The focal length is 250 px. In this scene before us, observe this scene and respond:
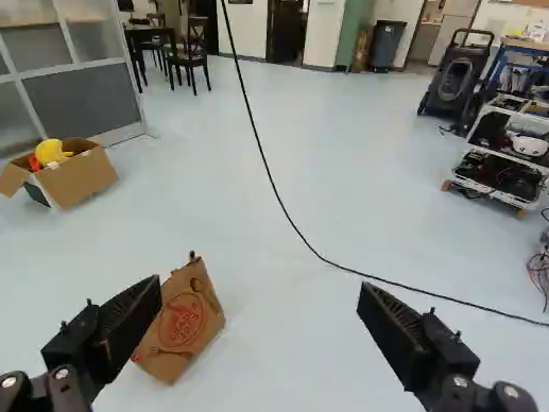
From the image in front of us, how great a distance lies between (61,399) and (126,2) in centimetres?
833.2

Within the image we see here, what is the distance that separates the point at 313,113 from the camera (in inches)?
144.55

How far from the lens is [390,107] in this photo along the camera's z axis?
155.47 inches

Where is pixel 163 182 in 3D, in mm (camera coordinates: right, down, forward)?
(-910, -195, 2047)

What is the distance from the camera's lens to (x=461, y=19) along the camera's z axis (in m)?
5.567

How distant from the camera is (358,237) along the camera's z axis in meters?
1.601

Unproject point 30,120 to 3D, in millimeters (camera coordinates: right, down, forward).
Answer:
(-1922, -675, 1933)

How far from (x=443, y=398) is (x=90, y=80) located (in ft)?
9.631

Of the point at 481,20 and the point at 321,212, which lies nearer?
the point at 321,212

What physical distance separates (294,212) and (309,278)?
0.572m

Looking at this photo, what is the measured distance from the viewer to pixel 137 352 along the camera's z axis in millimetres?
764

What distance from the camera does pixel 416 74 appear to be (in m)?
6.177

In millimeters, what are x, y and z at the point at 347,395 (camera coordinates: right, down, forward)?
(268, 692, 888)

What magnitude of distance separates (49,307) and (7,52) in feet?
5.936

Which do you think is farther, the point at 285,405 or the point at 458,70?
the point at 458,70

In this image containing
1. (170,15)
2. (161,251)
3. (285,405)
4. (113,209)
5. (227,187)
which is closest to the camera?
(285,405)

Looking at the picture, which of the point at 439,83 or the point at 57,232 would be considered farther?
the point at 439,83

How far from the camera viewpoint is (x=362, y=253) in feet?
4.878

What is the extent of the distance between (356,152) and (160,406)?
2517mm

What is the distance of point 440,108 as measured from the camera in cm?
335.3

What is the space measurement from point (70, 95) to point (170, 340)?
2.323 m

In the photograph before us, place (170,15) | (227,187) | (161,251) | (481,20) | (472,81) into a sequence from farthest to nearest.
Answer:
(170,15)
(481,20)
(472,81)
(227,187)
(161,251)

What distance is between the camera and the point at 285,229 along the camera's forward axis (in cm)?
163.3
